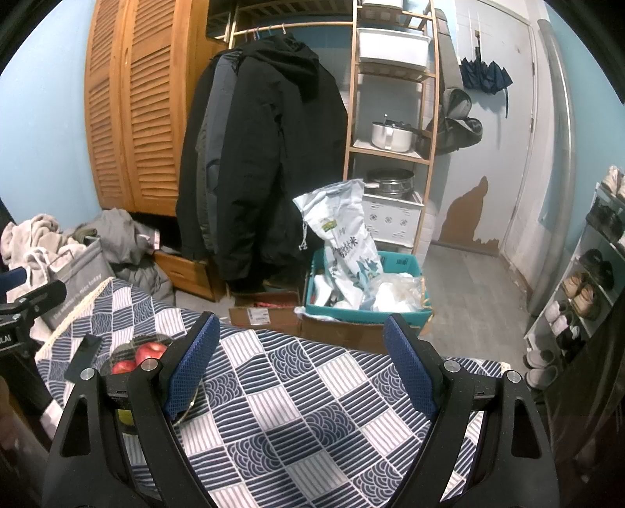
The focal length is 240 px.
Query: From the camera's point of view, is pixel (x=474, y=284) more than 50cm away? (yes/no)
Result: Yes.
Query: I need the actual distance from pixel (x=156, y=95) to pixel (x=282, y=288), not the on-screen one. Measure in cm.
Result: 88.9cm.
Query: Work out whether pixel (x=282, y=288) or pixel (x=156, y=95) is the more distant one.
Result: Pixel (x=282, y=288).
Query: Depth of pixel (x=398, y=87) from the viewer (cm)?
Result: 78.5cm.
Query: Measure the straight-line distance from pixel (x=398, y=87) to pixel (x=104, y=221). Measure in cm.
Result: 135.9cm.
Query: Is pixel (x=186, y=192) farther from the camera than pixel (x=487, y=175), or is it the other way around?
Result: Pixel (x=487, y=175).
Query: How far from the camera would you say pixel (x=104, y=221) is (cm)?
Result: 75.5cm.
